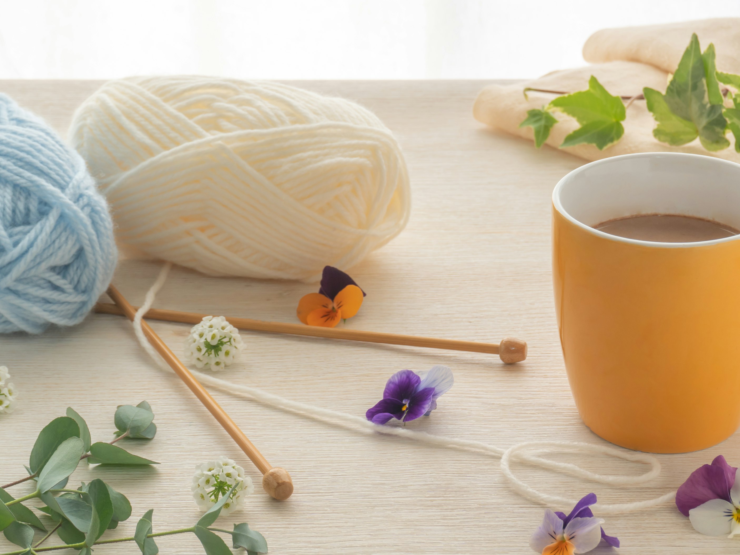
distance from the white rim of mug located at (674, 244) to the cream ball of yarn located at (242, 176)?
A: 20 centimetres
B: 14 centimetres
C: 9 centimetres
A: 20 centimetres
How much length does the cream ball of yarn located at (242, 176) have?
A: 15 centimetres
B: 5 centimetres
C: 26 centimetres
D: 9 centimetres
A: 15 centimetres
The white rim of mug located at (674, 244) or the wooden knitting needle located at (345, 333), farther from camera?
A: the wooden knitting needle
B: the white rim of mug
A: the wooden knitting needle
